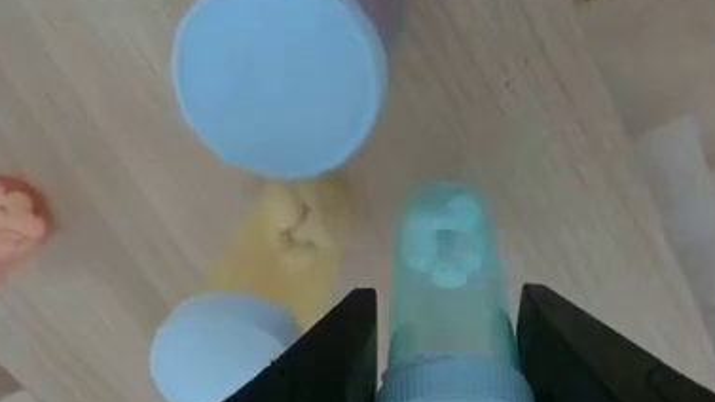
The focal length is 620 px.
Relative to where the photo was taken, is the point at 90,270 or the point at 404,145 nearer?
the point at 404,145

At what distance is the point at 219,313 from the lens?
0.322ft

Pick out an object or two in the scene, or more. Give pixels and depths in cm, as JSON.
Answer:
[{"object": "teal bottle", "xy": [446, 311], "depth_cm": 10.5}]

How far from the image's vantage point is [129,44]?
139mm

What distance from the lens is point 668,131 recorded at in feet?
0.58

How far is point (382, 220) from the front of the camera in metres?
0.15

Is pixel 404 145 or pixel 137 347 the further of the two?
pixel 137 347

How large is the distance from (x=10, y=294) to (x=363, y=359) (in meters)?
0.14

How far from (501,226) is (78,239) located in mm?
112

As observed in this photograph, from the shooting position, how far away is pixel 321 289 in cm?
13.9

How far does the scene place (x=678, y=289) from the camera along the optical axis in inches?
5.98

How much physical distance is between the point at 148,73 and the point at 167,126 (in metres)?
0.01

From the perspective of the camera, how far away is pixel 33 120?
0.499ft

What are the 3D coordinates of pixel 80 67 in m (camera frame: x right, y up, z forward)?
(-0.063, 0.030, 0.143)

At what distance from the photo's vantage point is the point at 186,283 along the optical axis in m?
0.17

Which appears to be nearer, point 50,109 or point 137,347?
point 50,109

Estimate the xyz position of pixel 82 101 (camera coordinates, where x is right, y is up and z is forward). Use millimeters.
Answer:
(-64, 23, 147)
